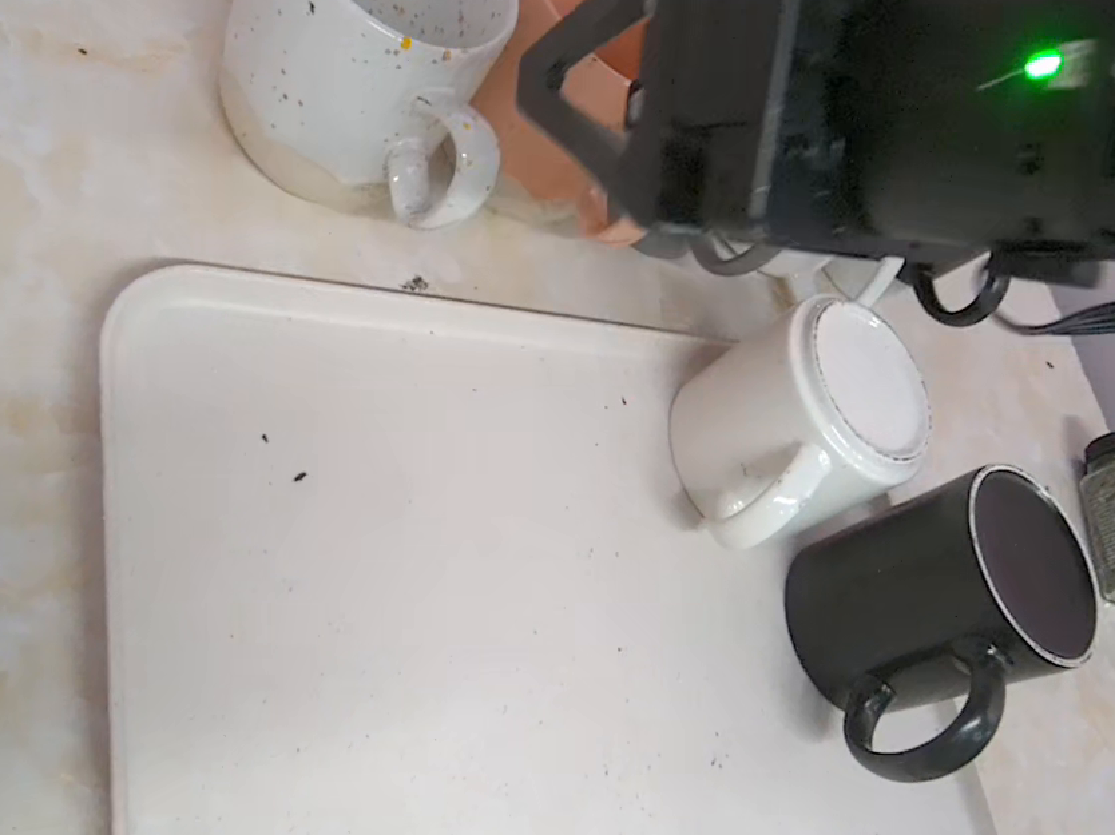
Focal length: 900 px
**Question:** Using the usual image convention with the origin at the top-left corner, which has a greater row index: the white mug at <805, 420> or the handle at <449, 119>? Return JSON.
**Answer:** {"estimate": "the white mug"}

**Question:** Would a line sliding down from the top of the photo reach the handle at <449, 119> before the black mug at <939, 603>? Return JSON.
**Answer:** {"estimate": "yes"}

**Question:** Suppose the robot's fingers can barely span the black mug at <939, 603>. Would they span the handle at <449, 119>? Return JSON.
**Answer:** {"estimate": "yes"}

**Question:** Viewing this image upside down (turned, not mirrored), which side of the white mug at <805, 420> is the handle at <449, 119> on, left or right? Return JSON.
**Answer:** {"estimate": "right"}

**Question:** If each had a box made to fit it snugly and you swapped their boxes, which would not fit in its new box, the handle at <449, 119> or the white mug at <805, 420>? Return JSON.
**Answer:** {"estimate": "the white mug"}

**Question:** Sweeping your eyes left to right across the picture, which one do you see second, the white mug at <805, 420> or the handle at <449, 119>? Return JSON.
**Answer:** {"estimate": "the white mug"}

